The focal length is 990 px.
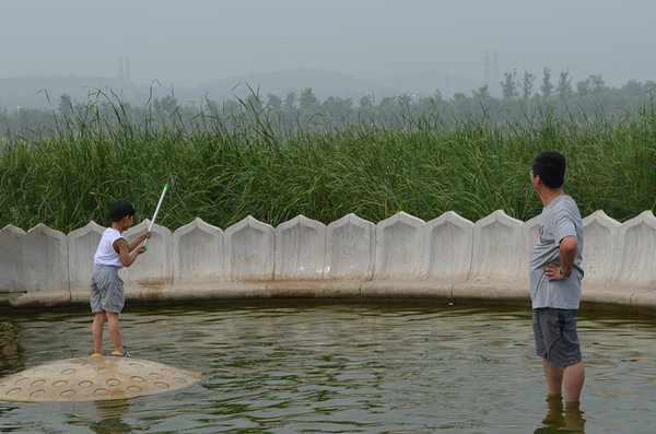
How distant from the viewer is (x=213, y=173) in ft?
39.6

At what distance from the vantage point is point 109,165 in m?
12.0

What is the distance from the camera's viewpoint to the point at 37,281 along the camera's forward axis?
10828mm

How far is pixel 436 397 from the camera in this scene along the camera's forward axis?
5914 mm

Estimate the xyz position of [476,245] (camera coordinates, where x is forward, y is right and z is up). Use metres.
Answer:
(10.23, 1.54, -0.29)

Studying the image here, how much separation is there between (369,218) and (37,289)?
379 centimetres

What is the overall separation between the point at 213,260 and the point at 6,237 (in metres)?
2.31

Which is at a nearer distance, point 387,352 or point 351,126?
point 387,352

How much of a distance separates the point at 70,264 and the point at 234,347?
3.74 meters

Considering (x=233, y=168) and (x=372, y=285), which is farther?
(x=233, y=168)

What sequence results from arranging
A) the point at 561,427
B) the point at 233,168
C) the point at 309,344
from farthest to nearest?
the point at 233,168, the point at 309,344, the point at 561,427

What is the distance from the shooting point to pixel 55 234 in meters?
10.8

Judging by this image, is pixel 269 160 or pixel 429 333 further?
pixel 269 160

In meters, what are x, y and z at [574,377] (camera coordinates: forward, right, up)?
(5.46, 1.37, -0.89)

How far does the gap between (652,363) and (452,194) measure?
458 cm

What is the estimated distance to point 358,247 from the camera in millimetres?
10625

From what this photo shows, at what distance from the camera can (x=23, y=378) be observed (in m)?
6.47

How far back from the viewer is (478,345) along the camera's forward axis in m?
7.49

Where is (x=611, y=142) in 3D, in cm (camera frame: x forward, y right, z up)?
(1170, 337, 88)

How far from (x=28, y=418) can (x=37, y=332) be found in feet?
10.4

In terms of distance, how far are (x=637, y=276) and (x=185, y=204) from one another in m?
5.10

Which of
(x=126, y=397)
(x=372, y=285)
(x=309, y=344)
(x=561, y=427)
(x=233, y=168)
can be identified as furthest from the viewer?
(x=233, y=168)

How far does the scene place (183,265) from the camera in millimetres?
10828
